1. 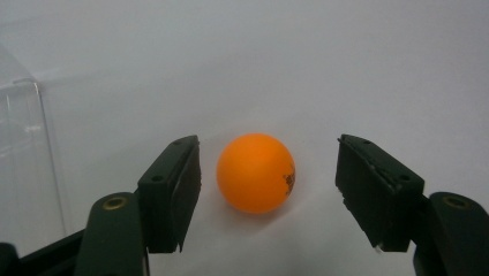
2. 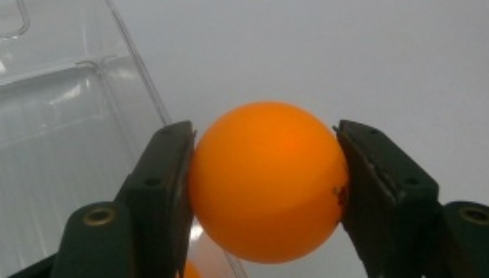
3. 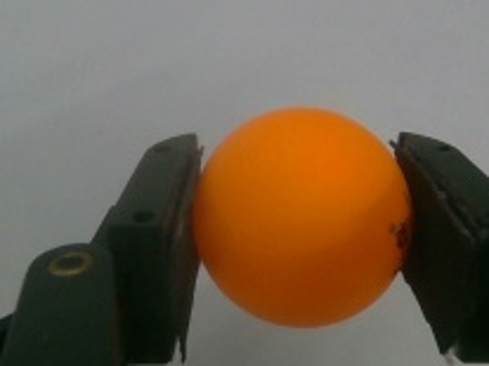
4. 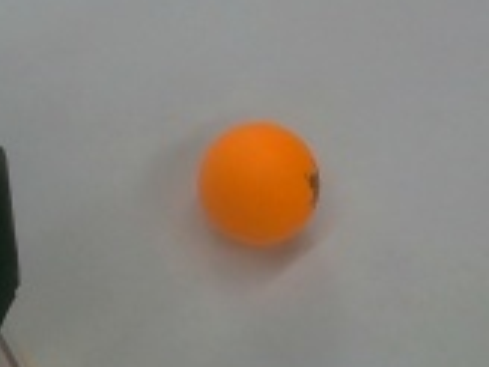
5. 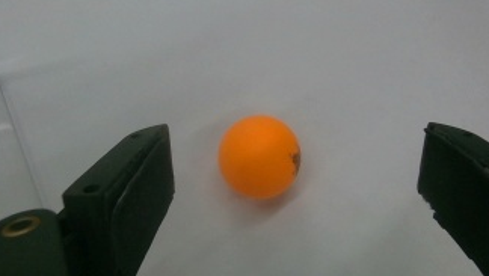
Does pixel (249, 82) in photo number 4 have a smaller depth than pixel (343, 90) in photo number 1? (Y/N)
N
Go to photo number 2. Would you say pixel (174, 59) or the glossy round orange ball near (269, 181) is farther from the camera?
pixel (174, 59)
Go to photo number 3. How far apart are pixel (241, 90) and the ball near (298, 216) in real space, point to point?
approximately 5 in
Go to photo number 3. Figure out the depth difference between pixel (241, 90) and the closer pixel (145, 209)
approximately 5 in
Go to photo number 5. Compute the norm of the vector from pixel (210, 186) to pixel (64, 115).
approximately 4 in
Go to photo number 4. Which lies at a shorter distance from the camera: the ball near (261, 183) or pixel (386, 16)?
the ball near (261, 183)
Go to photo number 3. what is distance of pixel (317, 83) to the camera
approximately 8 in
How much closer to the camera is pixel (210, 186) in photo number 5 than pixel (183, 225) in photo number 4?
2 in
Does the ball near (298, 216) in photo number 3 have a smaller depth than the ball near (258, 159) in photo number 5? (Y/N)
Y
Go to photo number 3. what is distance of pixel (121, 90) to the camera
approximately 7 in
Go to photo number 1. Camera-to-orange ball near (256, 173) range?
approximately 4 in
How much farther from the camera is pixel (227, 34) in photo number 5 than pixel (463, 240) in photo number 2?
6 in
